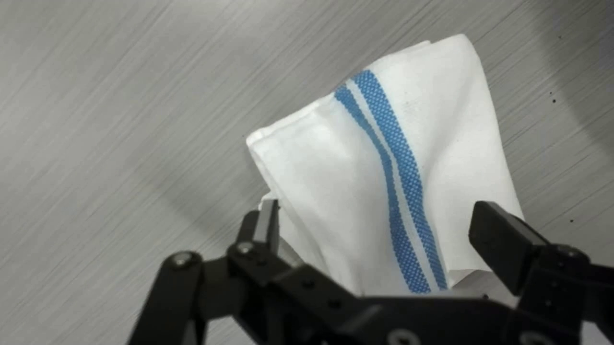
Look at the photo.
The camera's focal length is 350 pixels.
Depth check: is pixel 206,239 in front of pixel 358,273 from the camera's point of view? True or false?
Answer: false
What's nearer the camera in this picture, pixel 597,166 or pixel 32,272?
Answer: pixel 597,166
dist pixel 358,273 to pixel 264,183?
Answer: 8.5 cm
